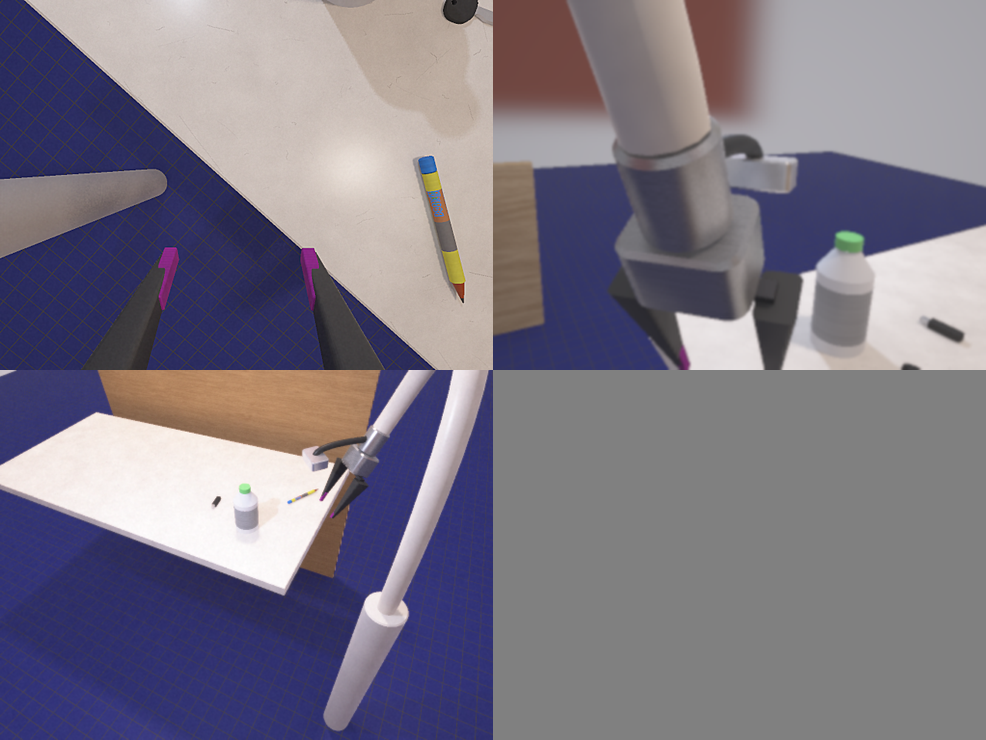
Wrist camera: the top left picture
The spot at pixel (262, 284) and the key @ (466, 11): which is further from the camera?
the spot at pixel (262, 284)

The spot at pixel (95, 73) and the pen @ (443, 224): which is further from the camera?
the spot at pixel (95, 73)

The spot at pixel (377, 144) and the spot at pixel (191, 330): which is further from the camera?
the spot at pixel (191, 330)

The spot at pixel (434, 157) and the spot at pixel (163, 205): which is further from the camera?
the spot at pixel (163, 205)

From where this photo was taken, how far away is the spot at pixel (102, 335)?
94.8 cm

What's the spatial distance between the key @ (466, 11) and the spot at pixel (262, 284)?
87.8 cm

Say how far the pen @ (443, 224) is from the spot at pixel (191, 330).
93.8 cm

